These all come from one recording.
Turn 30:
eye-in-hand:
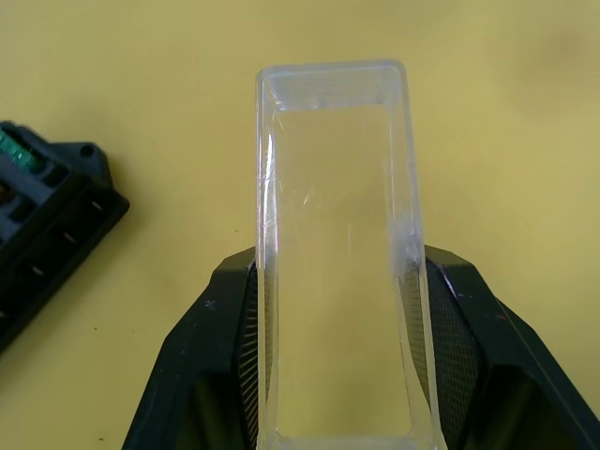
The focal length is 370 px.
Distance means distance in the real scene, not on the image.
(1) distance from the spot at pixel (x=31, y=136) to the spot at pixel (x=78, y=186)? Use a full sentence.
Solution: Between the spot at pixel (x=31, y=136) and the spot at pixel (x=78, y=186), the distance is 2.8 cm.
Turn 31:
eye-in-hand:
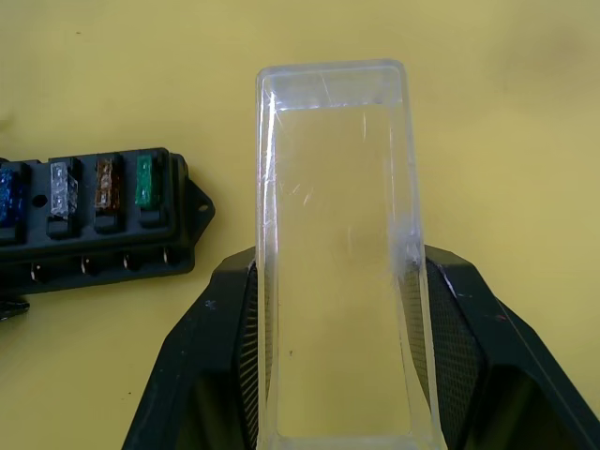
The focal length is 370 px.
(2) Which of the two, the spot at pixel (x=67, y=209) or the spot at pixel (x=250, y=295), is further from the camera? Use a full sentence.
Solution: When the spot at pixel (x=67, y=209) and the spot at pixel (x=250, y=295) are compared by camera distance, the farther is the spot at pixel (x=67, y=209).
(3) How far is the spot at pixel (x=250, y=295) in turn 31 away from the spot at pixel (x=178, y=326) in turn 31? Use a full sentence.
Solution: distance from the spot at pixel (x=250, y=295) in turn 31 to the spot at pixel (x=178, y=326) in turn 31 is roughly 1.5 cm
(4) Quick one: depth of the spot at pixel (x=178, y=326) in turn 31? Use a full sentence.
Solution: As far as I can tell, the spot at pixel (x=178, y=326) in turn 31 is 6.5 cm from the camera.
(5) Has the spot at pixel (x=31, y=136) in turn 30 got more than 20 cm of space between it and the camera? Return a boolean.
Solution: False
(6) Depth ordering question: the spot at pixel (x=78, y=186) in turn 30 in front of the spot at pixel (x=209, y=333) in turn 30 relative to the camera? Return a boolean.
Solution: False
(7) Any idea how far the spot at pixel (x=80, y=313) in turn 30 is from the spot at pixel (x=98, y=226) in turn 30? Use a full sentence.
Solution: A straight line from the spot at pixel (x=80, y=313) in turn 30 to the spot at pixel (x=98, y=226) in turn 30 would be 3.4 cm long.
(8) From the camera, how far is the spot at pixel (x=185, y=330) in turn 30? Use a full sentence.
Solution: Along the camera's viewing axis, the spot at pixel (x=185, y=330) in turn 30 is 6.4 cm out.
